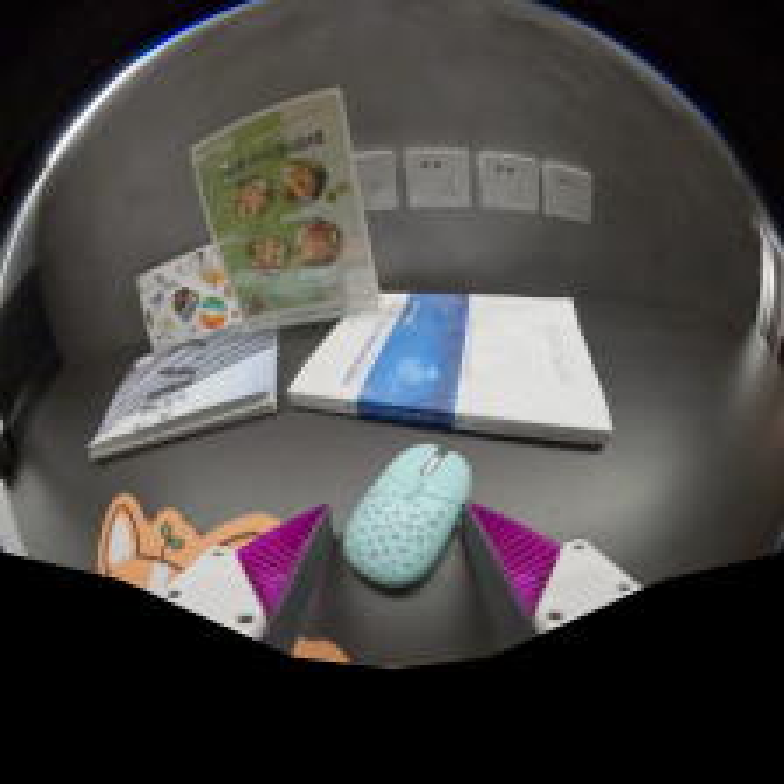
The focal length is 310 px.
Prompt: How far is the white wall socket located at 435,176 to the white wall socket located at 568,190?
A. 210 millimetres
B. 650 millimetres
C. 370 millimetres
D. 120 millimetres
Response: A

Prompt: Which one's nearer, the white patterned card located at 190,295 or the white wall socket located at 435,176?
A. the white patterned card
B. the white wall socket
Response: B

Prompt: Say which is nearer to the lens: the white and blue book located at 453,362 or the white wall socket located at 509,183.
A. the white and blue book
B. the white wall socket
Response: A

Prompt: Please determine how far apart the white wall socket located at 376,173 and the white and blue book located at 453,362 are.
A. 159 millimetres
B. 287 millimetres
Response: B

